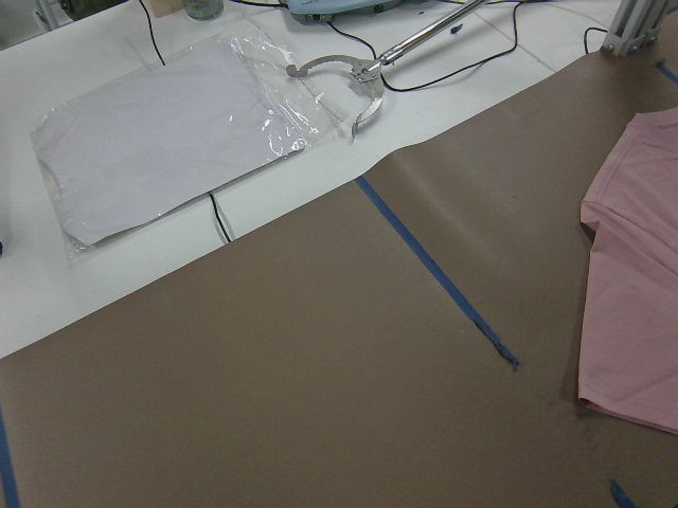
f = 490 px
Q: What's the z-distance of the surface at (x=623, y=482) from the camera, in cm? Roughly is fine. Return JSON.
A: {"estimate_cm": 37}
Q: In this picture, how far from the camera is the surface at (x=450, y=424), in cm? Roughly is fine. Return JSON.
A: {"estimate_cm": 40}
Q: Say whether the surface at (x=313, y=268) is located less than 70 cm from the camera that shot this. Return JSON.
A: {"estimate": true}
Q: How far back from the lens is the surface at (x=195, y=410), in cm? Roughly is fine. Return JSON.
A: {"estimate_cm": 42}
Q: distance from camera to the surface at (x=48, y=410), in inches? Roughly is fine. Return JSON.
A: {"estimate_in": 17}
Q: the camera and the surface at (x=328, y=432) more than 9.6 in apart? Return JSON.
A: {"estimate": true}
